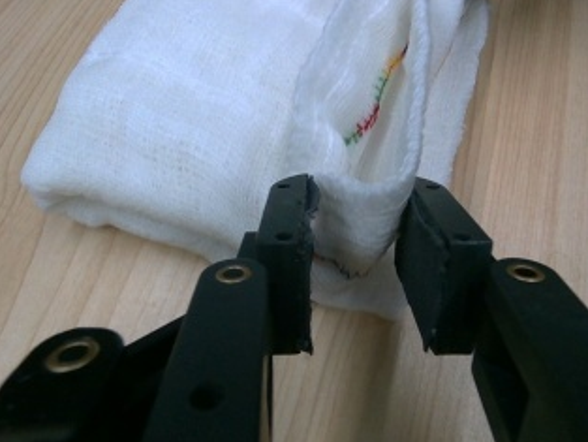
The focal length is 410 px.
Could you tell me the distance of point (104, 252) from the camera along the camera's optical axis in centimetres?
13.7

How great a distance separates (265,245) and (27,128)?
5.51 inches

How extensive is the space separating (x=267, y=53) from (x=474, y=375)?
0.104 meters

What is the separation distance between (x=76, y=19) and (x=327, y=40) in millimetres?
140

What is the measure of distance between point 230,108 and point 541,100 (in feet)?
0.370

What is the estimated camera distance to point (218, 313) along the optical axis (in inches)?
2.55

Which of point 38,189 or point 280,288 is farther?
point 38,189

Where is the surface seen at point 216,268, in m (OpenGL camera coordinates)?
(-0.014, -0.009, -0.076)

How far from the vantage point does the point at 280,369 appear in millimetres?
114

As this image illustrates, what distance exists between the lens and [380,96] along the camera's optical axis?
109 millimetres

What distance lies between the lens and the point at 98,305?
0.129m

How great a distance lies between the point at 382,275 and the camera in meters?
0.109

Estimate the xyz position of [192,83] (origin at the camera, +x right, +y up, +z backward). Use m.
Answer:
(-0.029, 0.040, -0.121)

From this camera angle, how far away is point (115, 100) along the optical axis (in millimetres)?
119

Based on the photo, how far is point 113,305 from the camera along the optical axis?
0.423ft

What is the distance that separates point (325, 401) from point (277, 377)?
1.5 cm

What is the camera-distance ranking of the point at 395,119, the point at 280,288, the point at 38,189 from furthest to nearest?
the point at 38,189, the point at 395,119, the point at 280,288

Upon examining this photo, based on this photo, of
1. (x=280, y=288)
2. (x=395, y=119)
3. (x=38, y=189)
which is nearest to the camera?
(x=280, y=288)

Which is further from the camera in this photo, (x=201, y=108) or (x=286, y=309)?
(x=201, y=108)

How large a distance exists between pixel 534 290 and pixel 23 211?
0.521ft

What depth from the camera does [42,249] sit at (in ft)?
0.462

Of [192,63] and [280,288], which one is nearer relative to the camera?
[280,288]

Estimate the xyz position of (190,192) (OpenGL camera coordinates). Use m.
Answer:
(-0.028, 0.008, -0.114)
